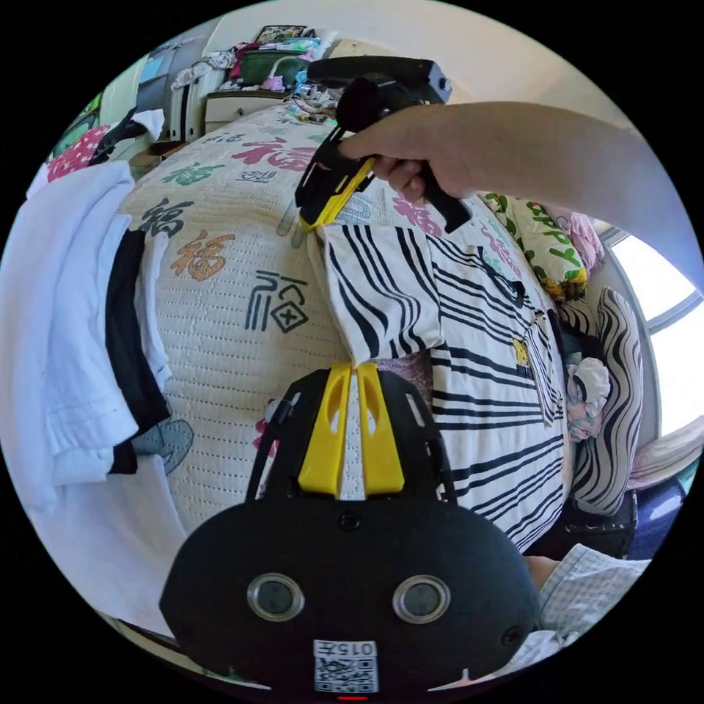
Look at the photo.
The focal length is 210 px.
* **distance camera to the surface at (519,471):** 10 inches.
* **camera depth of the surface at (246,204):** 8 inches.
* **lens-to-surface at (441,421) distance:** 8 inches.
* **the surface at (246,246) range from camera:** 7 inches.
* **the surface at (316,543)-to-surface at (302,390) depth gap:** 2 inches.
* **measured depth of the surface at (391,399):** 4 inches.
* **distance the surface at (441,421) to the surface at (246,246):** 11 inches.
